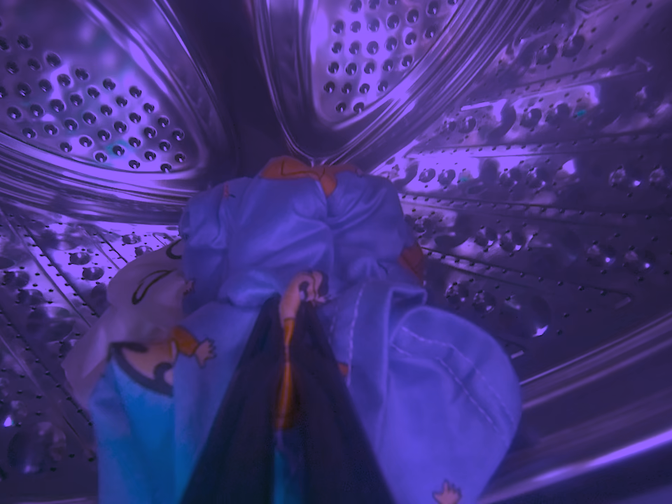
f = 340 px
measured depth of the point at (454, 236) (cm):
24.2
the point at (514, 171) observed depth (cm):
23.0
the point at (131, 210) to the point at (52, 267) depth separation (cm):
3.4
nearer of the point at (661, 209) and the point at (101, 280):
point at (661, 209)
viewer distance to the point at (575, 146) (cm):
21.2
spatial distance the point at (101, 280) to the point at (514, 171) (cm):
28.4
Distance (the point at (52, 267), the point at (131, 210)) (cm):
6.5
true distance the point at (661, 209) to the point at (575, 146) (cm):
5.5
